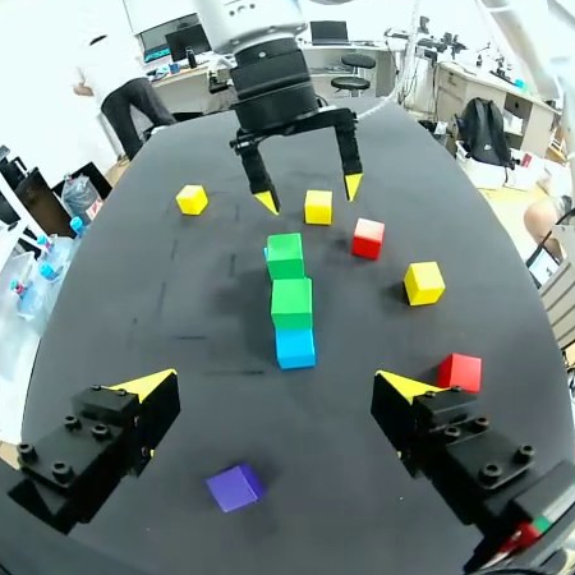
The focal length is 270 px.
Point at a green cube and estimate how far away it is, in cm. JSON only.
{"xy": [291, 303], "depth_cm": 19.7}
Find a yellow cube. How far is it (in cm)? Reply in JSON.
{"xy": [424, 286], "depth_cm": 21.7}
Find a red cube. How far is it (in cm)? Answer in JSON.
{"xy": [368, 238], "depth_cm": 26.0}
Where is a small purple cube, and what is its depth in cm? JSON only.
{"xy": [238, 488], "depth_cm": 14.6}
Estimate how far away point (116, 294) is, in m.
0.306
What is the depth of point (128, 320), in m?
0.281
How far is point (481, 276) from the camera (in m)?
0.244
